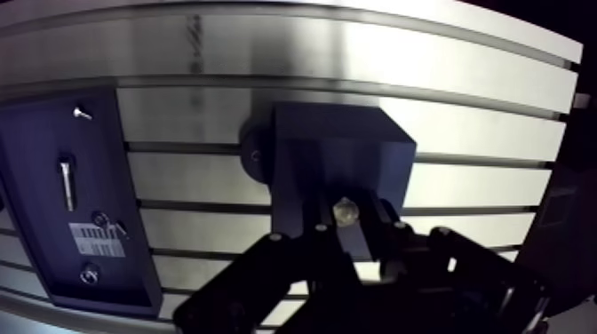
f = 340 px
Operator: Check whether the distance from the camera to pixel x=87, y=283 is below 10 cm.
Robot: No
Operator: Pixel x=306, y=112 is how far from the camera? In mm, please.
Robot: 208
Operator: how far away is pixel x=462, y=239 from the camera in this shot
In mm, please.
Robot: 123
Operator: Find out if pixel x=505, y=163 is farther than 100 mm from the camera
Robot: Yes
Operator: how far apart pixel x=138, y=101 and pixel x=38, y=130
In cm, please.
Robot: 9.5
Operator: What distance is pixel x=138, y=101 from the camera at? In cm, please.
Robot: 22.3
